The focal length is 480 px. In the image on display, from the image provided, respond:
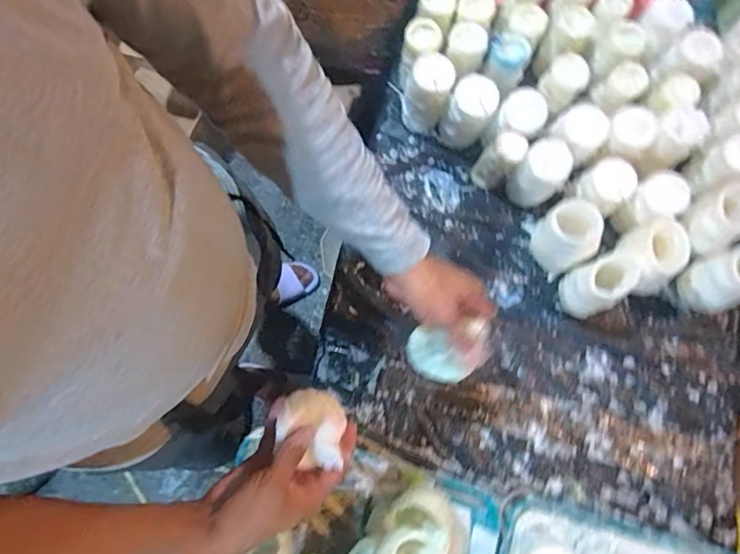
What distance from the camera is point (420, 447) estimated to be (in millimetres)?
637

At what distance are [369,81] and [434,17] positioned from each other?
338 mm

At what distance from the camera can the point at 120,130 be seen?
9.79 inches

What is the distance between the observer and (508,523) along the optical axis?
23.86 inches

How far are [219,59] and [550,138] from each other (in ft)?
1.519

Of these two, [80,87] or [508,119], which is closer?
[80,87]

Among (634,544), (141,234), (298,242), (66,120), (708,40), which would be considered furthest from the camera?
(298,242)

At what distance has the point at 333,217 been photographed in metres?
0.445

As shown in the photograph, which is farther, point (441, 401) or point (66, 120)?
point (441, 401)

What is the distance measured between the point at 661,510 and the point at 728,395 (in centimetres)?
18.1

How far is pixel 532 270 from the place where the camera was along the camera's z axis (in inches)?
27.65

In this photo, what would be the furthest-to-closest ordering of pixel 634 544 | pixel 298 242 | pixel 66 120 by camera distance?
pixel 298 242 > pixel 634 544 > pixel 66 120

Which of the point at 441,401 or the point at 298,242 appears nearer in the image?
the point at 441,401

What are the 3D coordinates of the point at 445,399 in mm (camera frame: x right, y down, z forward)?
(104, 169, 653)

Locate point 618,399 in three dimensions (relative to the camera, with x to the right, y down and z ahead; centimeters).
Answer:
(34.4, 17.0, 65.9)

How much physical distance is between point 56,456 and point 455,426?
0.469 metres

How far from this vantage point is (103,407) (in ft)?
1.021

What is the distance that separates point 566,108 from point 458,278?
1.137ft

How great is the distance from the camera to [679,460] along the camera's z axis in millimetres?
638

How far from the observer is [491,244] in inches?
27.85

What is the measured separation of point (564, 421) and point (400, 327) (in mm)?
259

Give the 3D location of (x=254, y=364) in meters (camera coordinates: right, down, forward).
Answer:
(-0.315, 0.238, 1.295)

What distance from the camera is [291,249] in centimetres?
136.8
